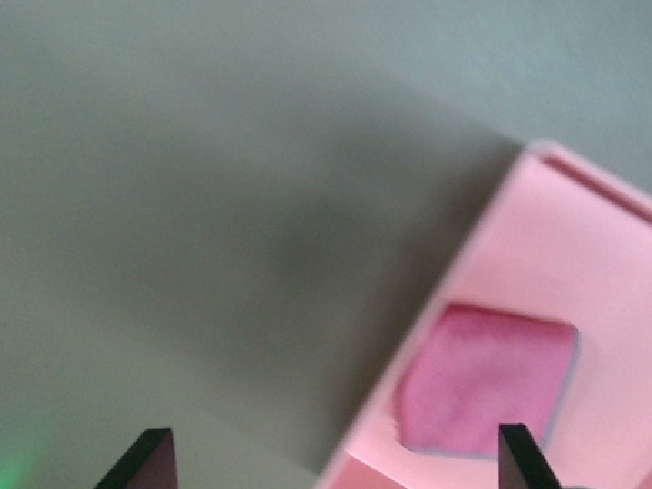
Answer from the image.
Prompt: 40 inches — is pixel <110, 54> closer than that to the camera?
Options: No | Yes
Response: Yes

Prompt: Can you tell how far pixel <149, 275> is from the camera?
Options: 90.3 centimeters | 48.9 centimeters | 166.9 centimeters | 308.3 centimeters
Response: 48.9 centimeters

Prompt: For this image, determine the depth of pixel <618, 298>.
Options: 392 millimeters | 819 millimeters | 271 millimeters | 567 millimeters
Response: 392 millimeters

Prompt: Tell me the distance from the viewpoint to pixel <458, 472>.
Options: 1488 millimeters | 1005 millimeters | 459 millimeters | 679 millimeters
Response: 459 millimeters

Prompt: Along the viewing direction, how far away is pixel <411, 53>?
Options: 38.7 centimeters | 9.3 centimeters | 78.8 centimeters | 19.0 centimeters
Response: 38.7 centimeters

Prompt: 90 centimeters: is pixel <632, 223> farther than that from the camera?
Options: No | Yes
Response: No

